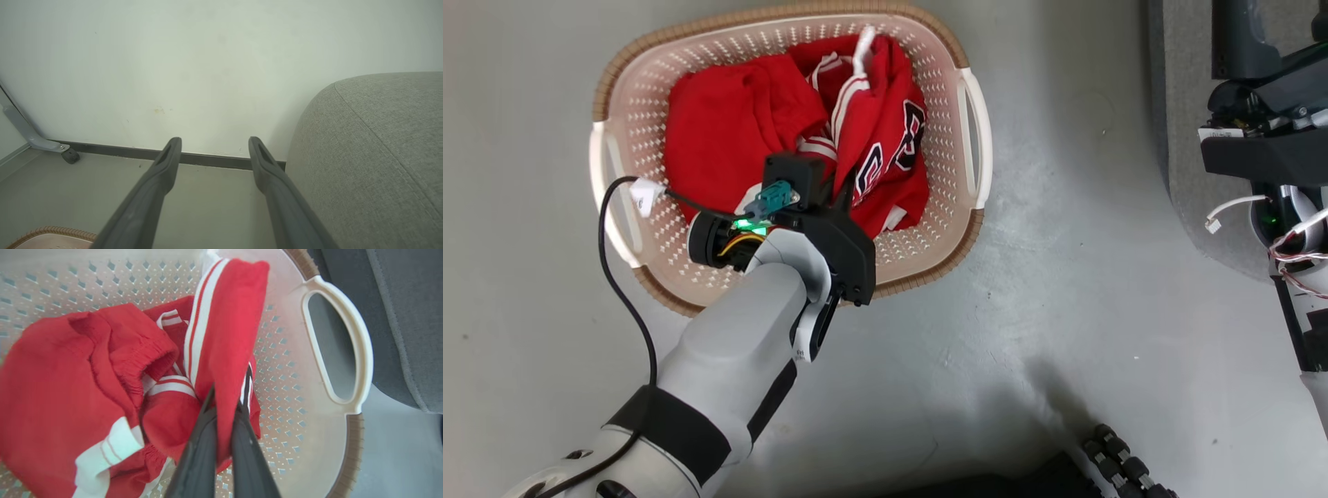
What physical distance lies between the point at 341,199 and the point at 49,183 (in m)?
0.835

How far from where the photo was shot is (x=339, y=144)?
190 mm

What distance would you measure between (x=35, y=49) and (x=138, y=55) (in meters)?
0.348

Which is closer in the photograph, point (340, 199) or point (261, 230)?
point (340, 199)

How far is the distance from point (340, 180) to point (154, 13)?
1.404 ft

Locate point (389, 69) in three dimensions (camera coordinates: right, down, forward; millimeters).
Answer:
(306, -125, 303)

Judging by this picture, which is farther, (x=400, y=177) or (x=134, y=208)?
(x=400, y=177)

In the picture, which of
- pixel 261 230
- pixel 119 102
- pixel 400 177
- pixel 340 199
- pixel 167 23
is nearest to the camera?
pixel 400 177

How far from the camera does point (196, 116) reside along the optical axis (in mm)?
470

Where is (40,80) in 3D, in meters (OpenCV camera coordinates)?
(-0.591, -0.181, 0.519)

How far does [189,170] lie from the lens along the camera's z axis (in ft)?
1.857

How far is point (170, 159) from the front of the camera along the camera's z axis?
9.5 cm

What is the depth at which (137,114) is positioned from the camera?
51.1 cm

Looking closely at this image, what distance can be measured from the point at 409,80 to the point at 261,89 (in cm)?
23.6

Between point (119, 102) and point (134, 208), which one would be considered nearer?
point (134, 208)

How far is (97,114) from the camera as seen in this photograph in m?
0.550

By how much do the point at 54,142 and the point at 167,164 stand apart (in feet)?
2.742

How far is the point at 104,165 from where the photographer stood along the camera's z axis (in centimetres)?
61.8

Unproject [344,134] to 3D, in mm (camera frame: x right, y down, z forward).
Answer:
(136, -2, 190)

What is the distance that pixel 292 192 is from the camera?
2.91 inches

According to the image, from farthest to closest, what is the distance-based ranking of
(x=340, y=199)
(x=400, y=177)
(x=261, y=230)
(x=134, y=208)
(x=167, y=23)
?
(x=261, y=230)
(x=167, y=23)
(x=340, y=199)
(x=400, y=177)
(x=134, y=208)

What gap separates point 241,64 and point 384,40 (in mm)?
252

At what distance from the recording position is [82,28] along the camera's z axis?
1.284ft
